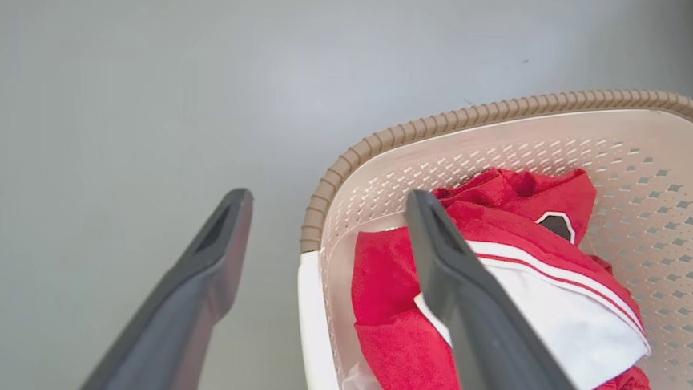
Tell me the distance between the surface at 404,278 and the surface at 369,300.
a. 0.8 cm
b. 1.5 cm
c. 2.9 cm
c
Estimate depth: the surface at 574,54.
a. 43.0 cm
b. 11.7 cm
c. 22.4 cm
a
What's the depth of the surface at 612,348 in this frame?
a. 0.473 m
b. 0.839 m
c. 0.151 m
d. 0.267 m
d
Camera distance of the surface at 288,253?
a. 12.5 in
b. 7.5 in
a
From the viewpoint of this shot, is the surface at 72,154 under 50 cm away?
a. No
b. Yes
b
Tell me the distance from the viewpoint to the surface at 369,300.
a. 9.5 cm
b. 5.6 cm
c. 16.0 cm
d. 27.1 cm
d
